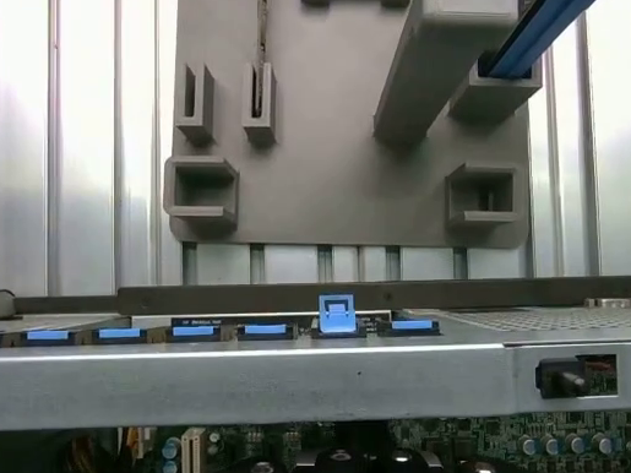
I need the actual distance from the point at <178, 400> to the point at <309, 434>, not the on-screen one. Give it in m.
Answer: 0.162 m
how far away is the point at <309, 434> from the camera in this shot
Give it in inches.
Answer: 10.0 in
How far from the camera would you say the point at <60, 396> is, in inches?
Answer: 4.4 in
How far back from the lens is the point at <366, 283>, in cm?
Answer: 26.8 cm
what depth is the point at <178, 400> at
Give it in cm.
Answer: 11.2 cm
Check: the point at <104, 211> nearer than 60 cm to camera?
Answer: yep
